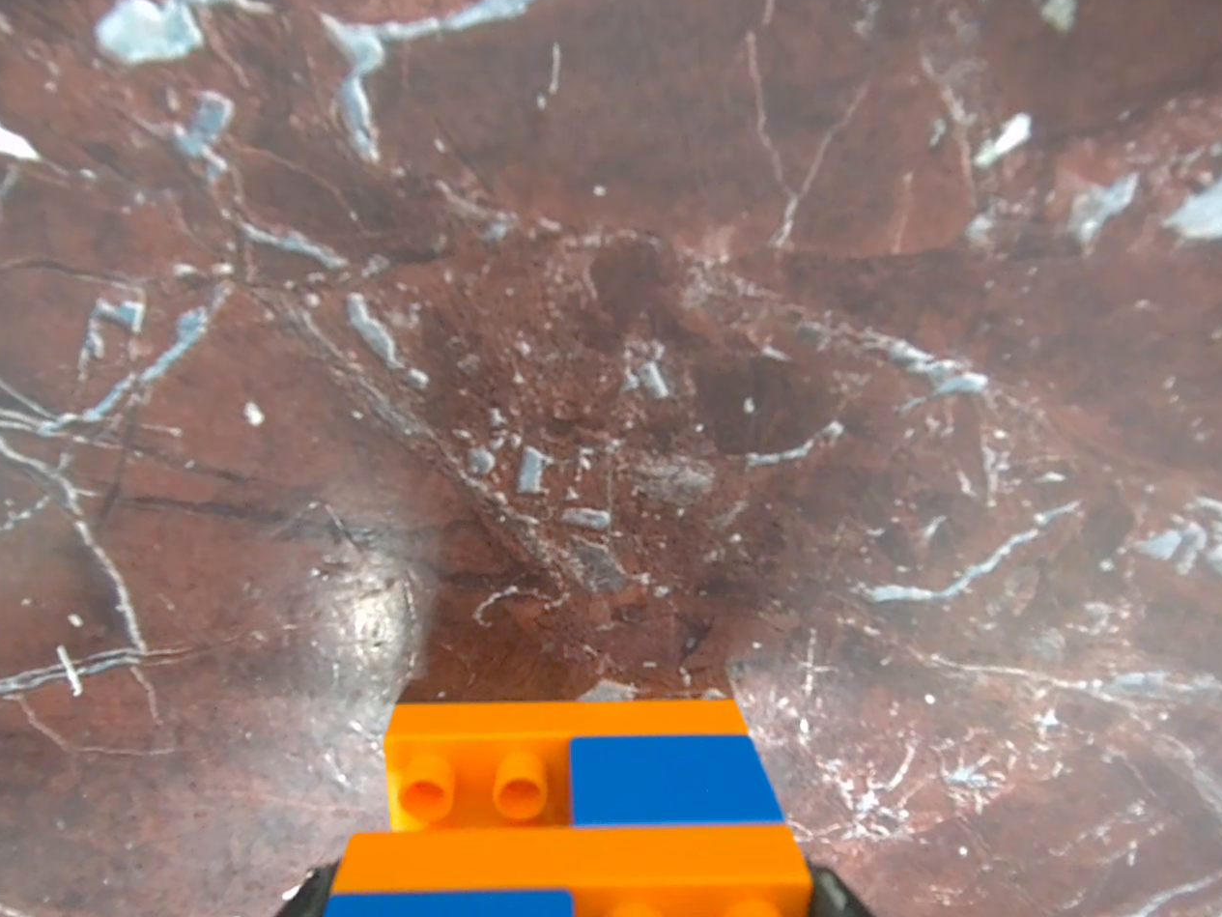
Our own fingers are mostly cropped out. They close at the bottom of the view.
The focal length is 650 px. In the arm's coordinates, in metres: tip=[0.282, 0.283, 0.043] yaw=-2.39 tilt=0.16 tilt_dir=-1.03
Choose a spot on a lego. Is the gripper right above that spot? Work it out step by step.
Lego: at (691, 902)
Spot straight below the gripper: (572, 899)
Offset right in the image ≈ 0.014 m
Offset up in the image ≈ 0.010 m
Image right, in the arm's axes = (cos(yaw), sin(yaw)) = (cos(-2.39), sin(-2.39)) = (-0.731, -0.683)
Image up, in the arm's axes = (-sin(yaw), cos(yaw)) = (0.683, -0.731)
Move = offset right × image right + offset up × image up = 0.014 × (-0.731, -0.683) + 0.010 × (0.683, -0.731) = (-0.003, -0.017) m
Goal = tip + move = (0.282, 0.283) + (-0.003, -0.017) = (0.279, 0.266) m
Distance to move = √((-0.003)² + (-0.017)²) = 0.017 m
Lined up (within 0.02 m)? 0.017 < 0.02, so yes
